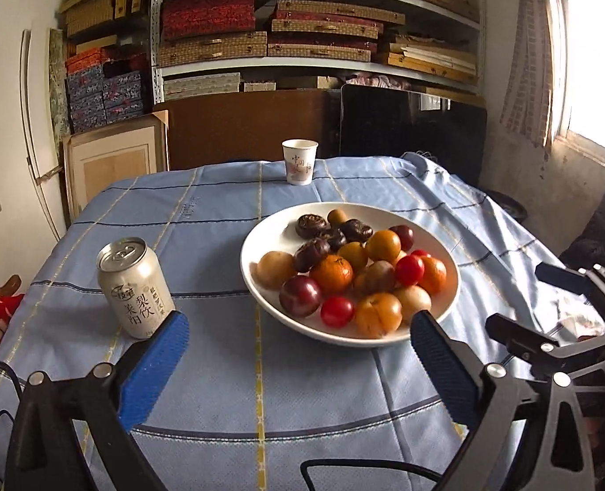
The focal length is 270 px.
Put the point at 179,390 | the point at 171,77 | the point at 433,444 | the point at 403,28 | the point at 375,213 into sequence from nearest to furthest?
1. the point at 433,444
2. the point at 179,390
3. the point at 375,213
4. the point at 171,77
5. the point at 403,28

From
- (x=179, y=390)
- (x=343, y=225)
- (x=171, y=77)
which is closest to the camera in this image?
(x=179, y=390)

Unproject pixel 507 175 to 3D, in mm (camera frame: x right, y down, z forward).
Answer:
(1262, -419, 1287)

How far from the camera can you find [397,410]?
0.619 ft

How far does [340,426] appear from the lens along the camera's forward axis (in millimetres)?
180

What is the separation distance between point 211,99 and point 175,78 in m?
0.249

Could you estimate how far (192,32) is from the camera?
863mm

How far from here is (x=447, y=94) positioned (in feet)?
4.096

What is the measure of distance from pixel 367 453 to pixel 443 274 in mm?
193

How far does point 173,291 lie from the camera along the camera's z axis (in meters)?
0.296

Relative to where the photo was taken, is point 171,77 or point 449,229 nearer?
point 449,229

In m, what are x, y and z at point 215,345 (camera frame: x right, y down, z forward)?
(-0.084, 0.097, 0.241)

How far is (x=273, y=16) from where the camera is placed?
1002 millimetres

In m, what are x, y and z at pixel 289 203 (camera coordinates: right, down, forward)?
(-0.024, -0.076, 0.490)

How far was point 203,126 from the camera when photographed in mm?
1184

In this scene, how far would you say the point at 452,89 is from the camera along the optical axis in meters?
1.290

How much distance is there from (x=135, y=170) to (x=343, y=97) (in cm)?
108.8

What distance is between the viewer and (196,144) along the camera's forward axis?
1212 mm

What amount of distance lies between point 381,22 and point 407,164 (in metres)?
1.123

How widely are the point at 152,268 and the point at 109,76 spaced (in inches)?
61.42

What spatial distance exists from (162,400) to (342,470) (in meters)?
0.158

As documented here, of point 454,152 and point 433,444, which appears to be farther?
point 454,152

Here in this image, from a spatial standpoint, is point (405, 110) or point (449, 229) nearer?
point (449, 229)
